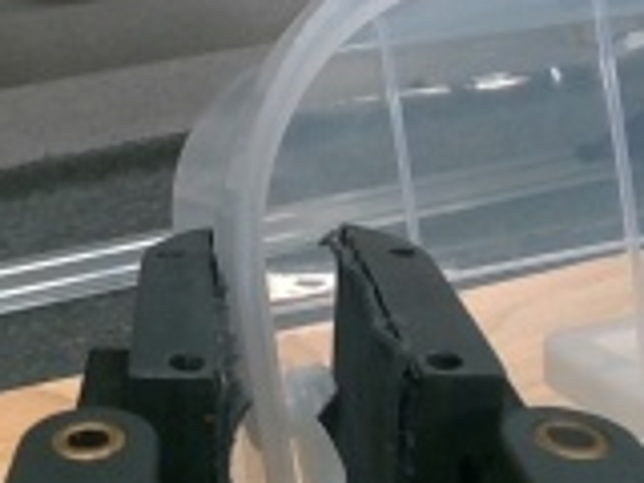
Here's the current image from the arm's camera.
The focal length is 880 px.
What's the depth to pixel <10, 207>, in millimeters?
1253mm.
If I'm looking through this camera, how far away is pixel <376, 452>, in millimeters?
86mm.
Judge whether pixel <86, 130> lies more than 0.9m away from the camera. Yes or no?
Yes.
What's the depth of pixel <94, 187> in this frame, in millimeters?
1301mm.
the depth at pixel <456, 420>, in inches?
3.1in.
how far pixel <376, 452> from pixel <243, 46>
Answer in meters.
1.541m.
